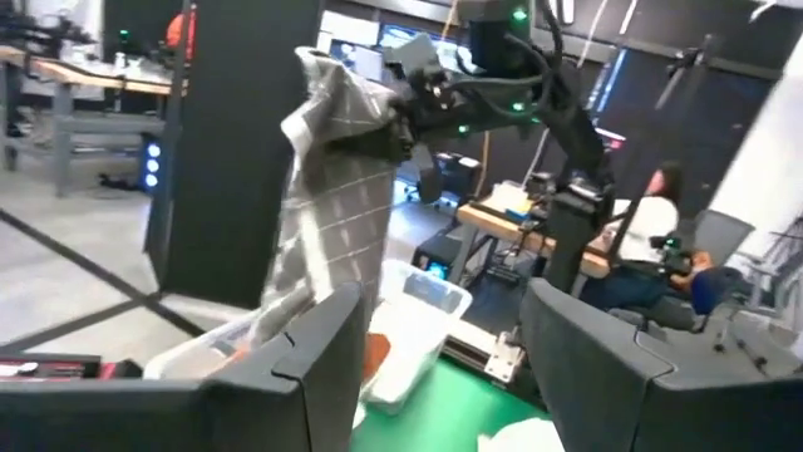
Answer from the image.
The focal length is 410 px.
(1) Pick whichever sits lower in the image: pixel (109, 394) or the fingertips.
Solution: pixel (109, 394)
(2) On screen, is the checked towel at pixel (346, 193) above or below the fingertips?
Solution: above
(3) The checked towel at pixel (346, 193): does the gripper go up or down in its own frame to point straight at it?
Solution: down
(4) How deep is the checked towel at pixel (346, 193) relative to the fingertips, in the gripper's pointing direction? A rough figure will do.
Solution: 289 mm
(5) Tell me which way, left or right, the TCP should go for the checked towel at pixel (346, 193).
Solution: left
